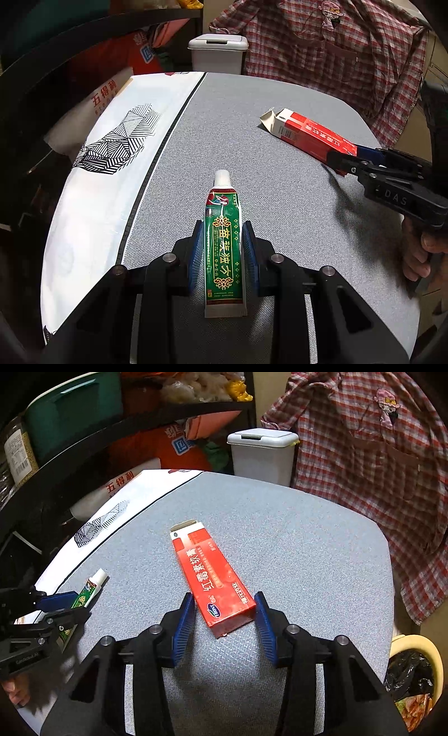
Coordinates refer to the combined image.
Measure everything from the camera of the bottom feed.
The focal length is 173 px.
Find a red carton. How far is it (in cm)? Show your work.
Pixel: (212, 579)
Opposite edges: (189, 586), (229, 564)
Size in the image = √((229 - 189)² + (586 - 564)²) = 46 px
Real size ≈ 3.3 cm
Depth = focal length × real size / size in the image = 173 × 3.3 / 46 = 12.4 cm
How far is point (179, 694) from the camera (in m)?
0.09
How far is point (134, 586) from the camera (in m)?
0.15
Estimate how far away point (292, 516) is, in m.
0.20
